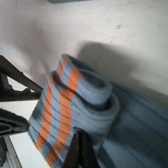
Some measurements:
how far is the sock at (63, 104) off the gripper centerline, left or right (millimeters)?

left: 14 millimeters

